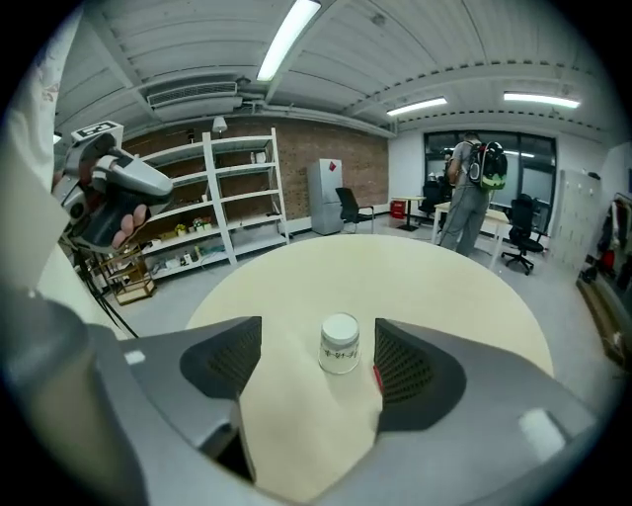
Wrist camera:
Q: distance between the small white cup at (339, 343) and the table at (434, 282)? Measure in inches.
14.7 inches
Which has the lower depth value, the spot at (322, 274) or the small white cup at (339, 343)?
The small white cup at (339, 343)
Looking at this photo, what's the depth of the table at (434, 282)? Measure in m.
0.377 metres
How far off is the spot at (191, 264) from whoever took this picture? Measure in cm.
184.5 centimetres
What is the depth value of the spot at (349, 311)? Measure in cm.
32.9 centimetres
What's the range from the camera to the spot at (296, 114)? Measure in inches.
86.6 inches
